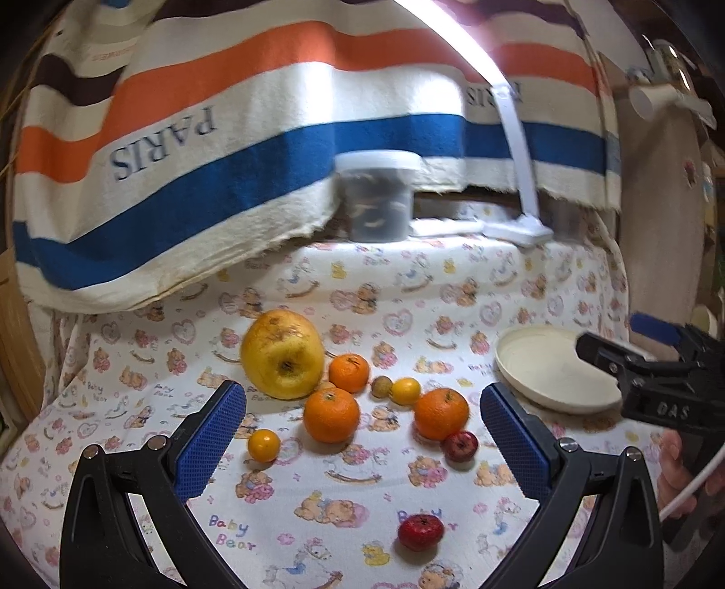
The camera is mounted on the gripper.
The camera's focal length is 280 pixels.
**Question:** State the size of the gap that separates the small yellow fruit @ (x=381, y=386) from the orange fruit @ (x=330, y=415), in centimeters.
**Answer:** Approx. 4.9 cm

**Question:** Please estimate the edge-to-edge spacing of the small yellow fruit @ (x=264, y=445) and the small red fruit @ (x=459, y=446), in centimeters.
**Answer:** Approx. 13.1 cm

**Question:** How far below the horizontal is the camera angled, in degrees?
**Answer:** Approx. 18°

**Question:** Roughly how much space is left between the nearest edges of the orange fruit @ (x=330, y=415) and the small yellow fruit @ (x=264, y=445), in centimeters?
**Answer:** Approx. 2.4 cm

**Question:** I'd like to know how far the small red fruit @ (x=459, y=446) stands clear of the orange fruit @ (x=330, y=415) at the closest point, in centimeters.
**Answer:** Approx. 7.2 cm

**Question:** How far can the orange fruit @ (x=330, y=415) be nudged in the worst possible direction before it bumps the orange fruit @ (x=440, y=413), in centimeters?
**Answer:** Approx. 4.7 cm

